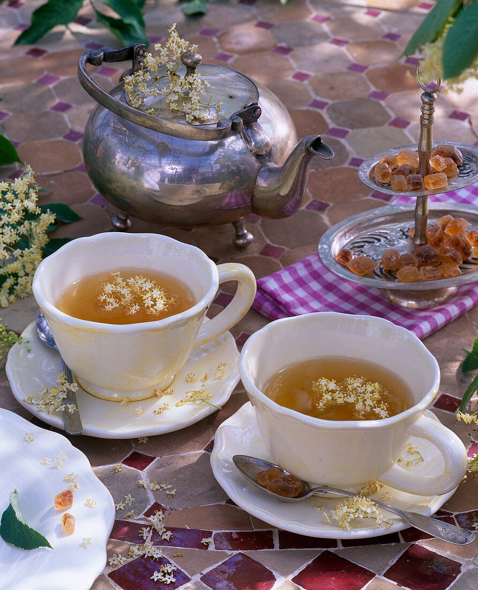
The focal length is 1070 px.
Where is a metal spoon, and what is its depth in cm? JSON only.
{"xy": [306, 492], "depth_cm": 64.9}
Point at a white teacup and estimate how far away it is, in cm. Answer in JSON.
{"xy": [350, 438], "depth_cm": 61.1}
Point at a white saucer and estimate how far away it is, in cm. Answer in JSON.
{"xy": [305, 510], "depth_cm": 64.5}
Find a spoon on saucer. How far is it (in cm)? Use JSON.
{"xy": [71, 395], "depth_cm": 72.2}
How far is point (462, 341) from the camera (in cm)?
82.1
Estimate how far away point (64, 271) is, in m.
0.737
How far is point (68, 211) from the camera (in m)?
0.964
